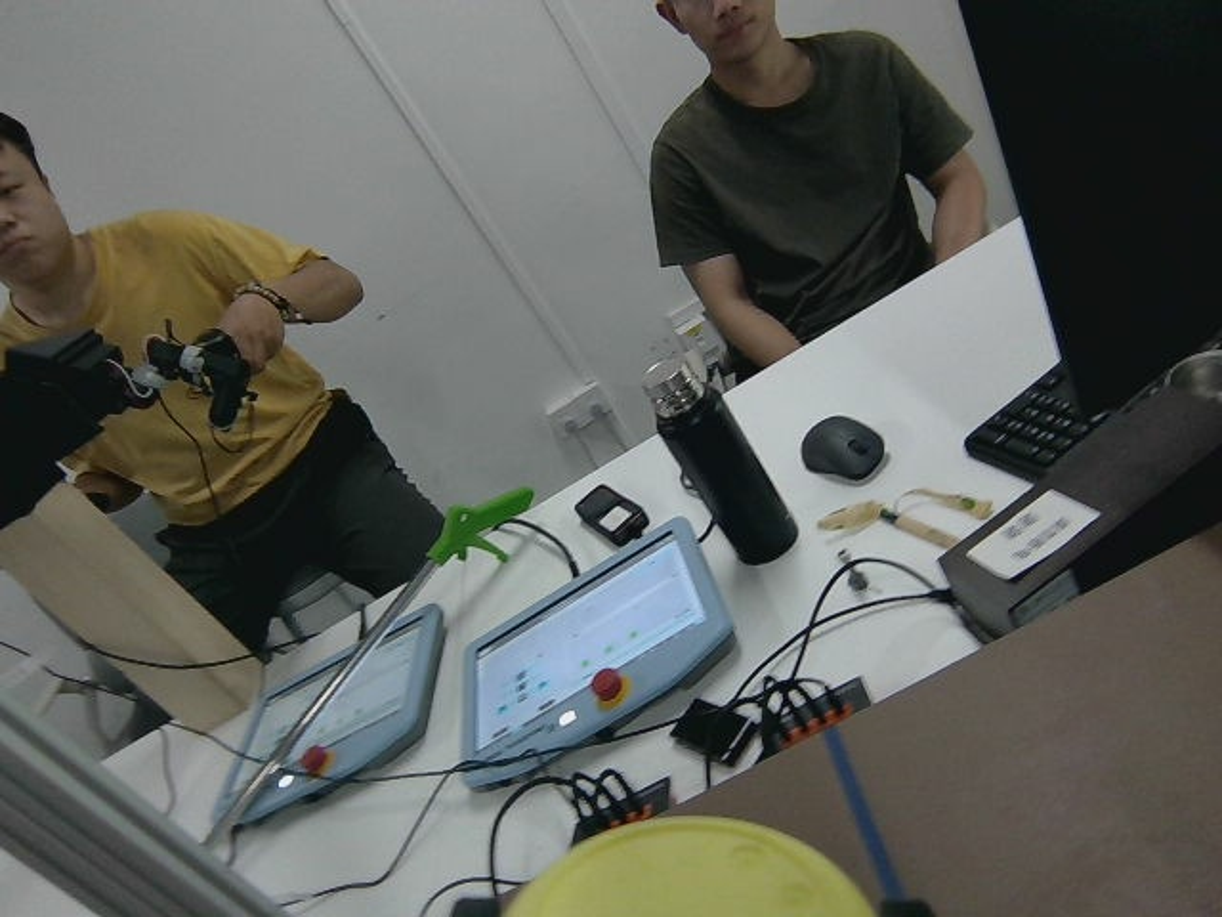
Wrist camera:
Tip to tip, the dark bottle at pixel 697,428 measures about 9.1 inches.
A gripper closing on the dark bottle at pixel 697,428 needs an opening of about 2.6 inches.
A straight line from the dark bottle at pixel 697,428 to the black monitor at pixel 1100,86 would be 16.4 inches long.
